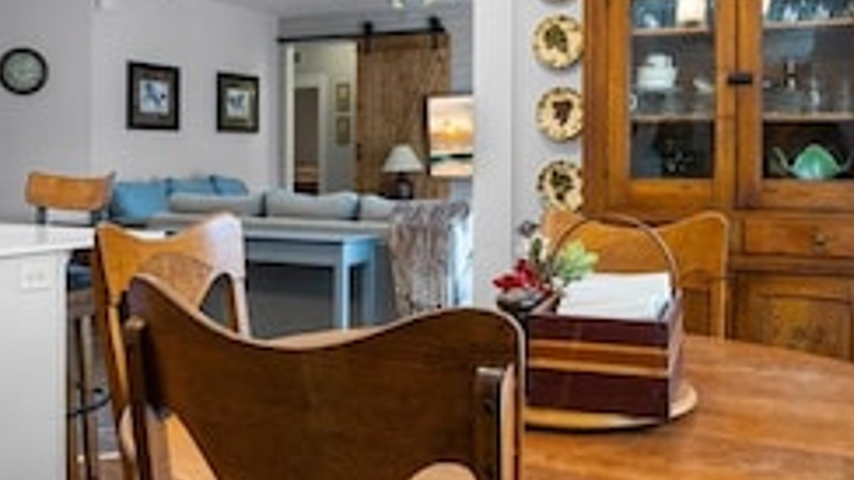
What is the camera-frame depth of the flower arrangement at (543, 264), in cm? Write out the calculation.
Edges: (500, 273), (594, 272)
Physical span across the view ≈ 14.3 cm
Span in pixels = √((594 − 500)² + (273 − 272)²) = 94 px
Focal length ≈ 1000 px
Depth = focal length × physical span ÷ span in pixels = 1000 × 14.3 ÷ 94 = 152.1 cm
